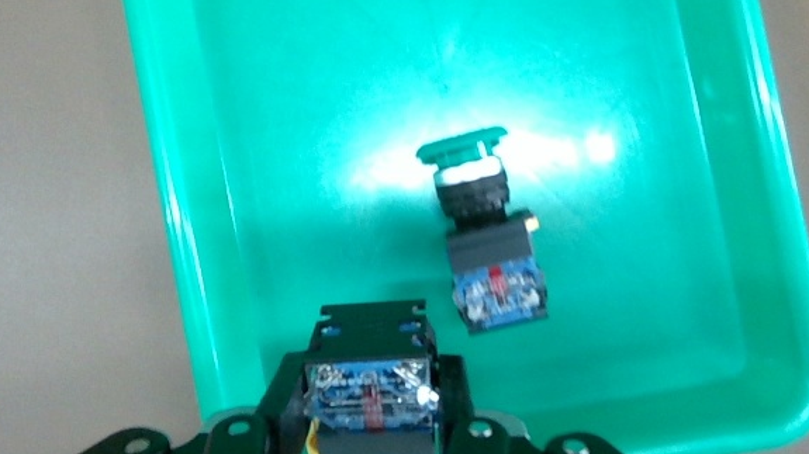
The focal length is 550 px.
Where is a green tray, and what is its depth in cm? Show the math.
Pixel: (339, 9)
Opposite edges: (162, 199), (774, 85)
Size in the image = sqrt((774 - 162)**2 + (199 - 85)**2) = 623 px
Actual size ~ 25.4 cm
Depth = focal length * actual size / size in the image = 550 * 25.4 / 623 = 22.4 cm
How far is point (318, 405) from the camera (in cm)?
13.9
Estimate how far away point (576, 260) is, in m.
0.240
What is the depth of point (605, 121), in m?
0.239
